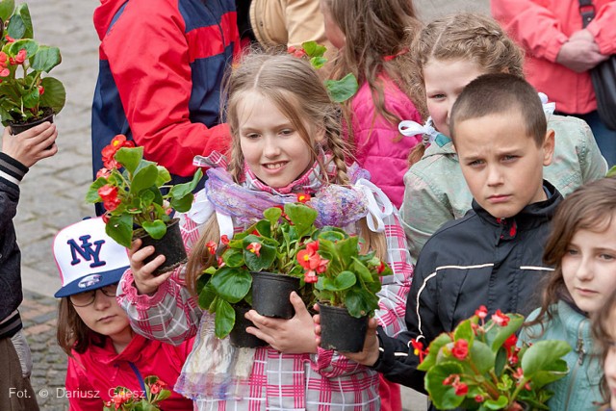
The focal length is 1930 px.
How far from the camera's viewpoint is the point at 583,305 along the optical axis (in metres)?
4.95

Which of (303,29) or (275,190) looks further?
(303,29)

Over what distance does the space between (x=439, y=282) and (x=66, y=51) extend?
13690 mm

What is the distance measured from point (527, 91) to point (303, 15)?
3183 millimetres

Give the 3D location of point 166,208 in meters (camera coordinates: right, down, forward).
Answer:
(-0.45, 0.01, 6.21)

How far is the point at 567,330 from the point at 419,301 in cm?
96

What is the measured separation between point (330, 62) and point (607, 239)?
142 inches

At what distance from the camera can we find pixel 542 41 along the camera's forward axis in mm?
9523

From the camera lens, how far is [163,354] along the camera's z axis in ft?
25.2

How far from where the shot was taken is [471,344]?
14.6 ft

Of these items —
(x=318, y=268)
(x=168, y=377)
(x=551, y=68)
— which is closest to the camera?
(x=318, y=268)

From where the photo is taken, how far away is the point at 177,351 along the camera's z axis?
7703 mm

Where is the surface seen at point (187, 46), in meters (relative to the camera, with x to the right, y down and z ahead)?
(-0.51, -0.67, 8.16)

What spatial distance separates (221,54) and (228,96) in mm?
1024

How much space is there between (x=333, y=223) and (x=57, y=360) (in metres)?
5.04

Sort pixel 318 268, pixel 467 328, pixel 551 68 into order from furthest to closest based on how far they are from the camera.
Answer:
pixel 551 68
pixel 318 268
pixel 467 328

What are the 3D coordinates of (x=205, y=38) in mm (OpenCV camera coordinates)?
(-440, -715, 8305)

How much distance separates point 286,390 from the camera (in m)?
6.37

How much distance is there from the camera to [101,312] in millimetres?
7637

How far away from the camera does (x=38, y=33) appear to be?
19.6 meters

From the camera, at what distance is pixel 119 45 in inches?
319

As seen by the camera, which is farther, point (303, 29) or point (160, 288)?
point (303, 29)

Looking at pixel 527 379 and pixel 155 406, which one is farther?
pixel 155 406
